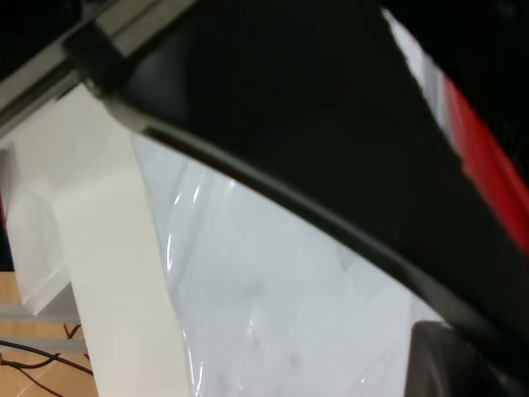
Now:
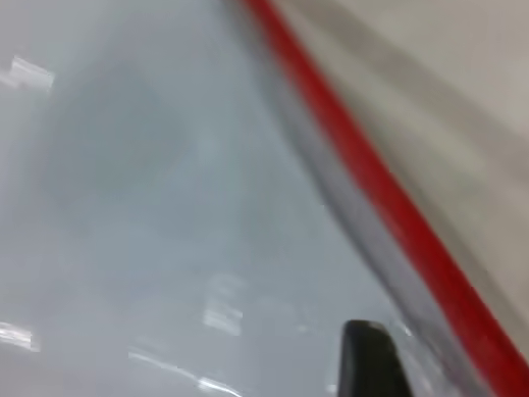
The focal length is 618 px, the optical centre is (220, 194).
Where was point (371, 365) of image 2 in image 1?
on the gripper
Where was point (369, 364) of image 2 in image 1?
on the gripper
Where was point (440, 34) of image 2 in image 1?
out of view
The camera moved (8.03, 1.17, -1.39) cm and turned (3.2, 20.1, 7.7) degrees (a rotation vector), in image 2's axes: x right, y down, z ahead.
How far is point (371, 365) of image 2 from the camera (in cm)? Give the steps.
Same point in image 1: it moves with the camera, so can't triangulate
Estimated depth ≈ 10.3 cm
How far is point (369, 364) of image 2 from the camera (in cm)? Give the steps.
Same point in image 1: it moves with the camera, so can't triangulate
Estimated depth ≈ 10.3 cm
